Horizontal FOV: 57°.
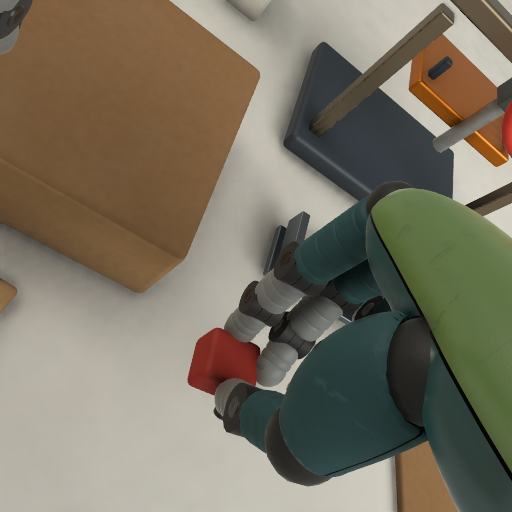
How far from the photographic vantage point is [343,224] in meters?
0.15

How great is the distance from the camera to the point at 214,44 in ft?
1.11

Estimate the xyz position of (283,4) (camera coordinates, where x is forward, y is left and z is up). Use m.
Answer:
(0.536, -0.031, 0.284)

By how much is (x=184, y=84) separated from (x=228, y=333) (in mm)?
186

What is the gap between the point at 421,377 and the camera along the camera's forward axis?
91 mm

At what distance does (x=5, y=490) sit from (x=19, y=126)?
0.596ft

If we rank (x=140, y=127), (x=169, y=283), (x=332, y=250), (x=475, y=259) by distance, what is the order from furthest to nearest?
(x=169, y=283), (x=140, y=127), (x=332, y=250), (x=475, y=259)

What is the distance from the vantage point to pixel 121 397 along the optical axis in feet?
0.93

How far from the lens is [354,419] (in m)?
0.10

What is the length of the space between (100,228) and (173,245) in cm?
4.0

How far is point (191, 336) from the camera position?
324mm

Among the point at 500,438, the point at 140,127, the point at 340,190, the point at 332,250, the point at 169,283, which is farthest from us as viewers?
the point at 340,190

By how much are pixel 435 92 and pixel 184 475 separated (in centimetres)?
34.9

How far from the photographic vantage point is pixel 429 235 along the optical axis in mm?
108

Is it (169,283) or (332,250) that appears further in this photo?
(169,283)

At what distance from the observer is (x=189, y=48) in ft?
1.06

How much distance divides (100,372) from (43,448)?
0.161ft

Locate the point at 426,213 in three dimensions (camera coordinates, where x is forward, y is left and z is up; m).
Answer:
(0.116, -0.042, 0.010)

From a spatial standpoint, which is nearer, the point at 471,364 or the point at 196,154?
the point at 471,364

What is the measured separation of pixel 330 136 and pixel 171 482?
1.078ft

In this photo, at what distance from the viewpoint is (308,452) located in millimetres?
113

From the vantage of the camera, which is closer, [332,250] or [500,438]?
[500,438]

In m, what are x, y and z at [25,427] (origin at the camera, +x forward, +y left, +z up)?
(0.252, 0.122, -0.091)
